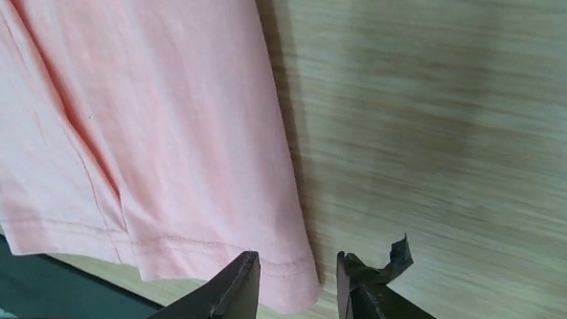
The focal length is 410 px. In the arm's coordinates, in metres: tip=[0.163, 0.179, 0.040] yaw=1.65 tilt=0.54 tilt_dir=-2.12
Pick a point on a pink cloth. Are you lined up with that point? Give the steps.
Pink cloth: pixel (127, 140)
Going straight down, the gripper lands at: (329, 216)
Offset right in the image ≈ -0.105 m
Offset up in the image ≈ 0.016 m
Image right, in the arm's axes = (cos(yaw), sin(yaw)) = (cos(1.65), sin(1.65)) = (-0.079, 0.997)
Image up, in the arm's axes = (-sin(yaw), cos(yaw)) = (-0.997, -0.079)
Move = offset right * image right + offset up * image up = -0.105 * (-0.079, 0.997) + 0.016 * (-0.997, -0.079) = (-0.008, -0.106) m
Target = tip + move = (0.163, 0.179) + (-0.008, -0.106) = (0.155, 0.073) m
Distance to move = sqrt((-0.008)^2 + (-0.106)^2) = 0.106 m
Lined up (within 0.02 m)? 0.106 >= 0.02, so no
